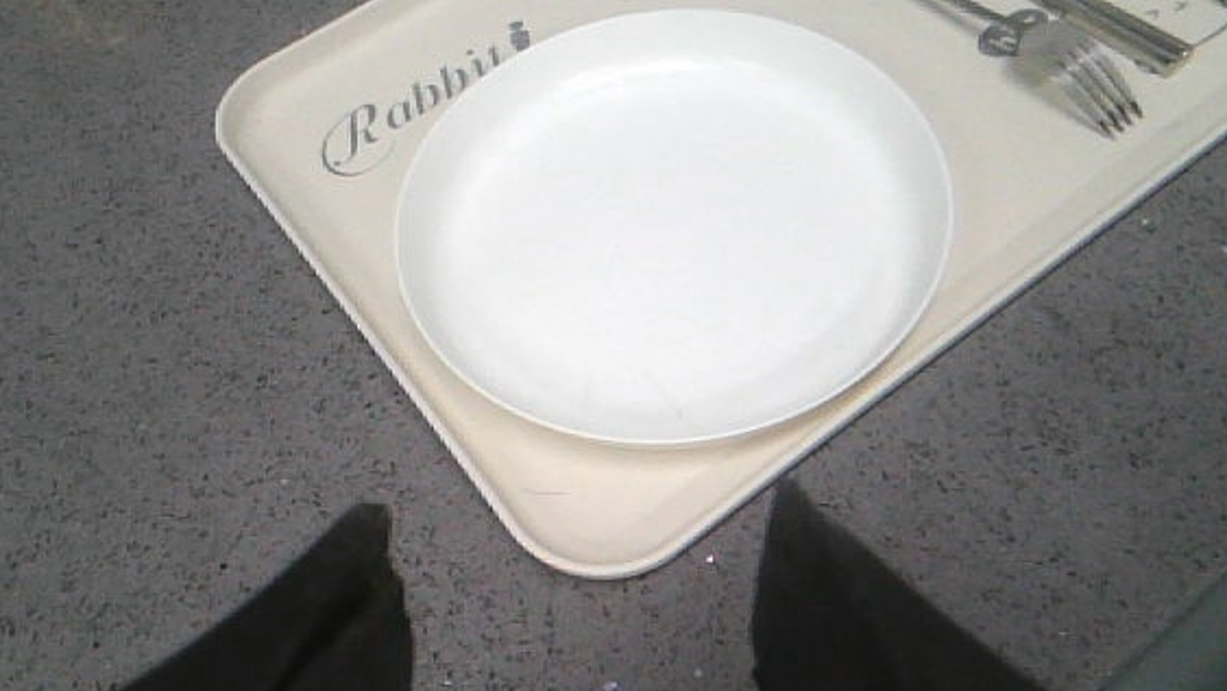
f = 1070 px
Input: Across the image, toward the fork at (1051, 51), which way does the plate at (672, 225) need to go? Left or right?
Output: Right.
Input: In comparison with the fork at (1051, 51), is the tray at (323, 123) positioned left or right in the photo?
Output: Left.
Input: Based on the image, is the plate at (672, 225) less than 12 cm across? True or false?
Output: False.
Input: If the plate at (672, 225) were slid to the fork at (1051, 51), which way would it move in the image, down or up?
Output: Up.
